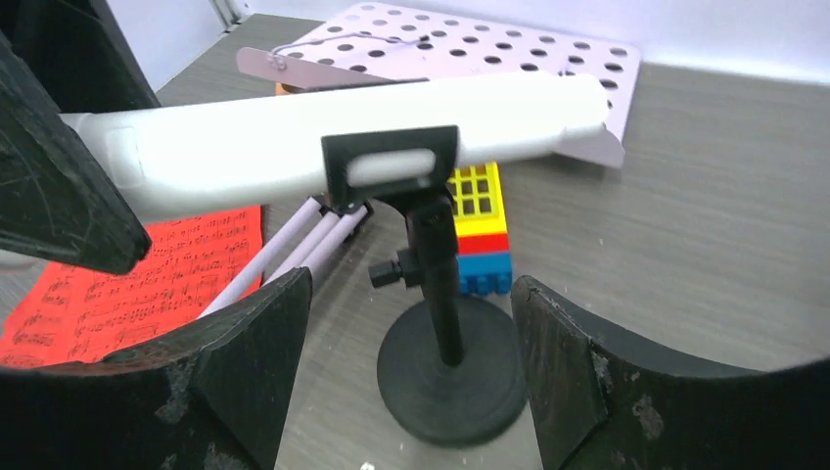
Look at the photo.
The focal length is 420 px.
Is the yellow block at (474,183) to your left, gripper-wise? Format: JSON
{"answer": false}

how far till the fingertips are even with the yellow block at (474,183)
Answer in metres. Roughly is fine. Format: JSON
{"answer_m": 0.19}

